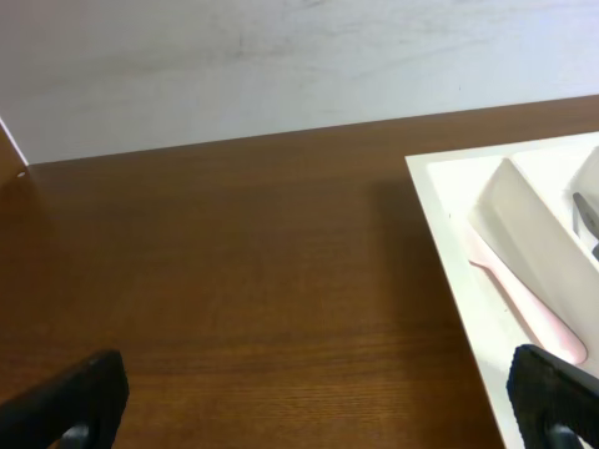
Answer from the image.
**Question:** Are my finger tips less than 30 centimetres off from the knife at (x=519, y=299)?
**Answer:** Yes.

